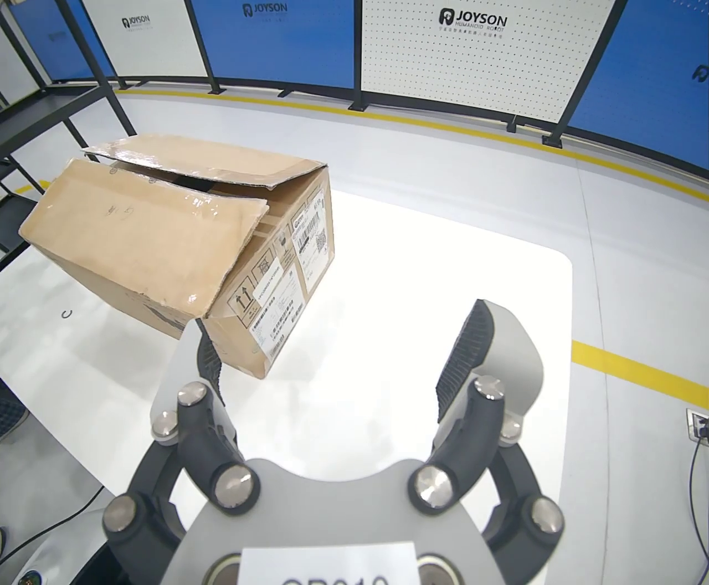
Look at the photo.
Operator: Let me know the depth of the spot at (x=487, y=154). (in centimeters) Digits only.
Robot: 168.0
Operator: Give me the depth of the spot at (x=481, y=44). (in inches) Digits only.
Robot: 62.0
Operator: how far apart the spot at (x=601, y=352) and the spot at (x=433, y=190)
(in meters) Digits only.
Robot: 1.075
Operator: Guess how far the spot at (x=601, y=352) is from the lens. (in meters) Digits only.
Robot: 0.978
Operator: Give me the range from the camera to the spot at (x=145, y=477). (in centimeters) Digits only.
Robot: 7.0
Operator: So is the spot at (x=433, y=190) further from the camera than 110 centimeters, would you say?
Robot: Yes
